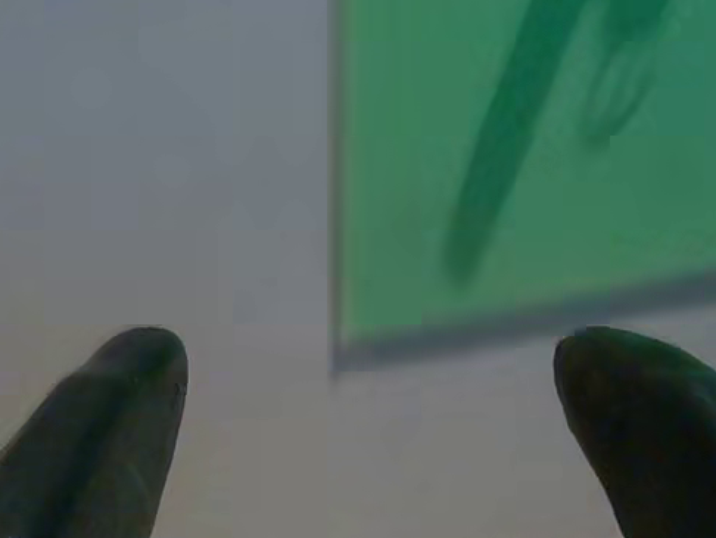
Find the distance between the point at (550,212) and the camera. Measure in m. The point at (550,212) sits about 0.265 m away.
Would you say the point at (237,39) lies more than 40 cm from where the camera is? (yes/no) no
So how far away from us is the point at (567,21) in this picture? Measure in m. Somewhere near 0.205 m.
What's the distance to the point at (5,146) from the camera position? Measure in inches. 7.3 in or so.
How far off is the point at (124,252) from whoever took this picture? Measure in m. I'd say 0.226 m.
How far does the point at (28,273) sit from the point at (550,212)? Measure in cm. It comes to 21.5 cm.
